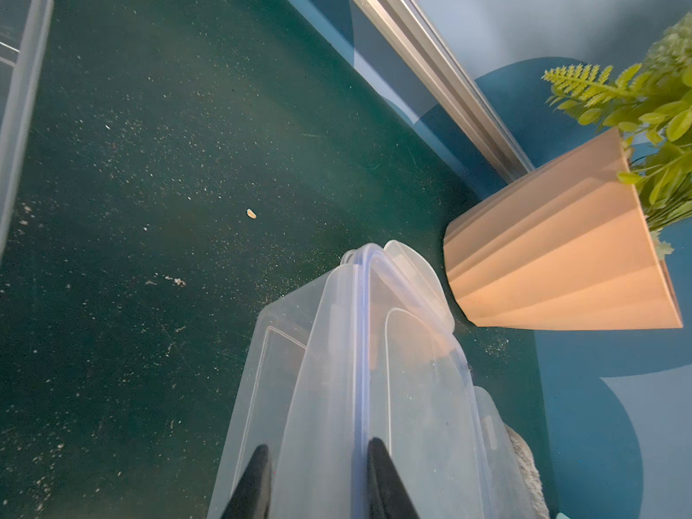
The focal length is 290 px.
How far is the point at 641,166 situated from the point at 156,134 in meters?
0.369

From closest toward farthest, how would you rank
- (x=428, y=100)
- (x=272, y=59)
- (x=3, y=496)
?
(x=3, y=496) → (x=272, y=59) → (x=428, y=100)

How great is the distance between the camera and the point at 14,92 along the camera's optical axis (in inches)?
5.07

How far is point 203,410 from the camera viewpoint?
153mm

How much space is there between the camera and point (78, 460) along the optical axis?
11.2cm

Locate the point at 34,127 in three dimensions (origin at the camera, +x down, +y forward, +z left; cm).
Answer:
(-6.0, 13.1, 15.1)

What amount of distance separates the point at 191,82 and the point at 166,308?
0.145m

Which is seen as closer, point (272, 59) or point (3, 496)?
point (3, 496)

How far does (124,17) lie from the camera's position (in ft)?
0.577

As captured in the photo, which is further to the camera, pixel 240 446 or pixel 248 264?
pixel 248 264

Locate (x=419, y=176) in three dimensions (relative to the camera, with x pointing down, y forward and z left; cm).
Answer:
(-9.3, 38.5, -8.7)

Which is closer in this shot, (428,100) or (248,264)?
(248,264)

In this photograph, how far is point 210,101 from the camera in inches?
8.01

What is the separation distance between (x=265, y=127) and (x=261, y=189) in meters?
0.052

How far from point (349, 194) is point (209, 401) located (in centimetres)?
20.0

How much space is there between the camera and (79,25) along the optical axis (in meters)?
0.157

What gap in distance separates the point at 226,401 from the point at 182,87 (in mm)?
191

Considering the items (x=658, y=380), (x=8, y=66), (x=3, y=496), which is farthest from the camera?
(x=658, y=380)

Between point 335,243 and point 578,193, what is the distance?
23.0 centimetres

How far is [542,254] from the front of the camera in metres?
0.316

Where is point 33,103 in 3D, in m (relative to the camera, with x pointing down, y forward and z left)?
(-0.072, 0.133, 0.153)

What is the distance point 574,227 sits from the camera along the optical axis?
0.298m

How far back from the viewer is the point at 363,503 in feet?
0.241
